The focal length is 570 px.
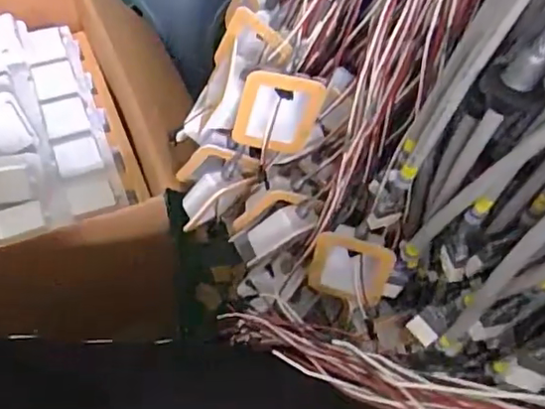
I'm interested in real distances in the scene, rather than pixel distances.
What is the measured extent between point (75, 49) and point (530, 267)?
0.649m

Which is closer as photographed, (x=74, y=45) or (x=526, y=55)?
(x=526, y=55)

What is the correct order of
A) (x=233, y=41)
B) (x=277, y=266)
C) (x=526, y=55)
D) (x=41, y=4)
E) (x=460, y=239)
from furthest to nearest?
(x=41, y=4)
(x=277, y=266)
(x=233, y=41)
(x=460, y=239)
(x=526, y=55)

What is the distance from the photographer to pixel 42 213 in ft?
2.091

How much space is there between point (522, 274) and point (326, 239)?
0.160m

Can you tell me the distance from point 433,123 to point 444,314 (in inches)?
6.31

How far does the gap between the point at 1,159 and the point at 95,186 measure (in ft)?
0.366

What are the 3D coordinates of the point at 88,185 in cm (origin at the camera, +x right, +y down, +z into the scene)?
(-22.1, -2.3, 66.7)

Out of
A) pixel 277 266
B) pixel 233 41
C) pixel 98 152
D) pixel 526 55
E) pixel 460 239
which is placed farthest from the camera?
pixel 98 152

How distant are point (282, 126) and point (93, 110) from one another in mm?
356

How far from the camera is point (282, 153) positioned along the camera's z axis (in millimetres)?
512

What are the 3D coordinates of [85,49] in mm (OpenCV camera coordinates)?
(-274, -228, 814)

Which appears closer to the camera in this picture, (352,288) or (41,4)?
(352,288)

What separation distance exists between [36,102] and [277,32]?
0.408 meters

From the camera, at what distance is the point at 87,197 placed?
0.655m

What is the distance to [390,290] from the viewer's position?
517 mm

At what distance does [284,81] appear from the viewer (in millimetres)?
455

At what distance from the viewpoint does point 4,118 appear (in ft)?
2.161

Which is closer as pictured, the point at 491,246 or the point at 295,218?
the point at 491,246

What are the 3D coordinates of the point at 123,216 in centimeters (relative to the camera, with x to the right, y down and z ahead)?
(-15.2, 1.3, 56.8)

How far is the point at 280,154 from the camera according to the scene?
515mm

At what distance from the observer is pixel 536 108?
0.321m

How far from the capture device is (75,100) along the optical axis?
2.387 feet
